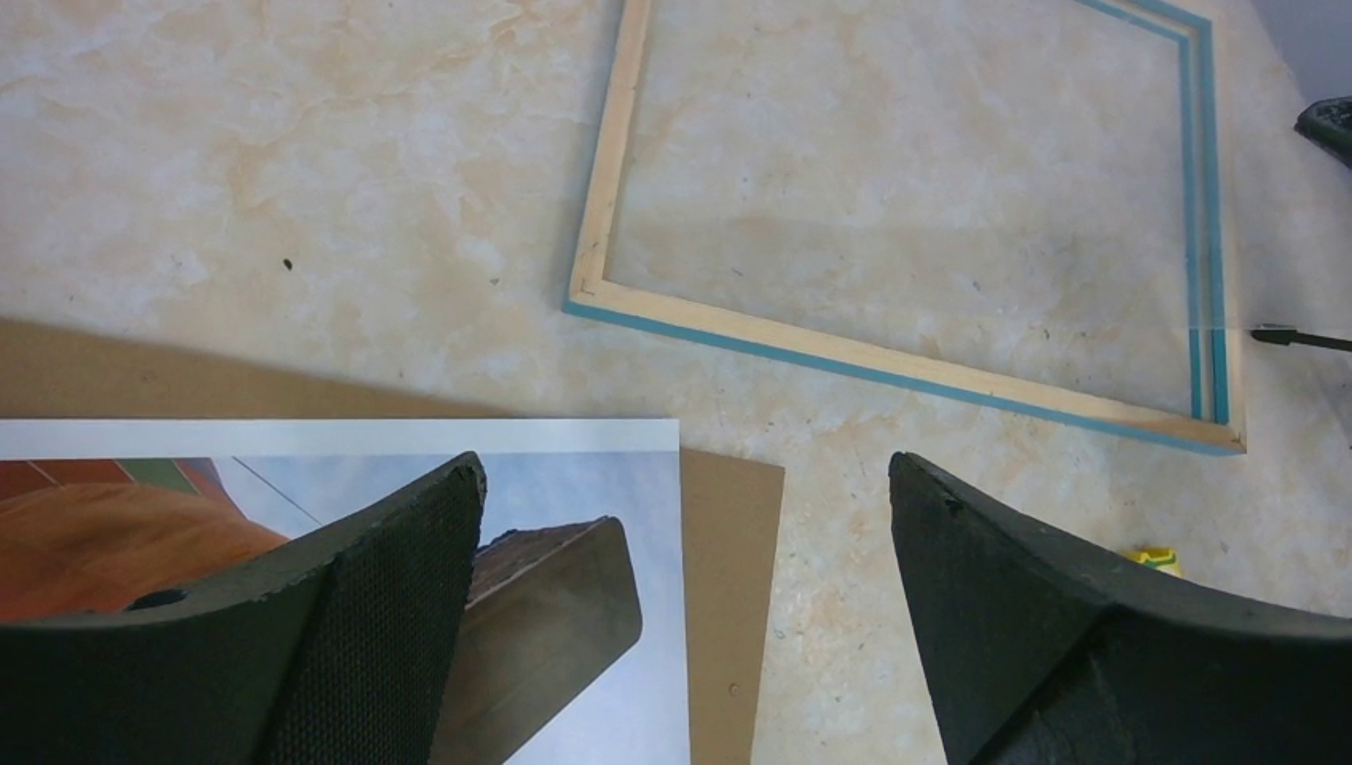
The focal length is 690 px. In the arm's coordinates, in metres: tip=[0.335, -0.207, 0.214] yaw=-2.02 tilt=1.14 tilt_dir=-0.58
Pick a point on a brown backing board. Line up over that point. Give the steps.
Brown backing board: at (77, 375)
Where the gripper would land: (581, 519)
Offset right in the image ≈ -0.213 m
Offset up in the image ≈ 0.054 m
Image right, in the arm's axes = (cos(yaw), sin(yaw)) = (cos(-2.02), sin(-2.02)) = (-0.434, -0.901)
Image up, in the arm's axes = (-sin(yaw), cos(yaw)) = (0.901, -0.434)
Move = offset right × image right + offset up × image up = -0.213 × (-0.434, -0.901) + 0.054 × (0.901, -0.434) = (0.141, 0.168) m
Target = tip + move = (0.335, -0.207) + (0.141, 0.168) = (0.476, -0.039) m
Length of the move = √(0.141² + 0.168²) = 0.219 m
Already lined up (within 0.02 m)? 0.219 ≥ 0.02, so no
